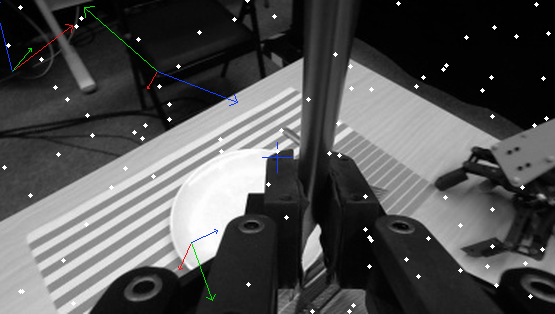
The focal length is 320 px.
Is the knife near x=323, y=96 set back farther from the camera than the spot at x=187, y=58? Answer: no
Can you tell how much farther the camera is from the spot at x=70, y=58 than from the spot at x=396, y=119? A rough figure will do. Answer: about 117 centimeters
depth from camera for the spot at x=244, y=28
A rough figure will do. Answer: about 113 centimeters
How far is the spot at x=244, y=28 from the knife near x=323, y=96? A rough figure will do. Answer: about 116 centimeters
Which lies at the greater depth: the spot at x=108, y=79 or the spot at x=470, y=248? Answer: the spot at x=108, y=79
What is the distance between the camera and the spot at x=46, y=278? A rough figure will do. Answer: about 36 centimeters
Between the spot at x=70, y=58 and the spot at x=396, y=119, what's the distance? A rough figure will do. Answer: about 180 centimeters
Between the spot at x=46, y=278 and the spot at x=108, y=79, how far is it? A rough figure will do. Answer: about 155 centimeters
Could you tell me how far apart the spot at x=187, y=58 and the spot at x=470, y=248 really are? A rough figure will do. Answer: about 94 centimeters
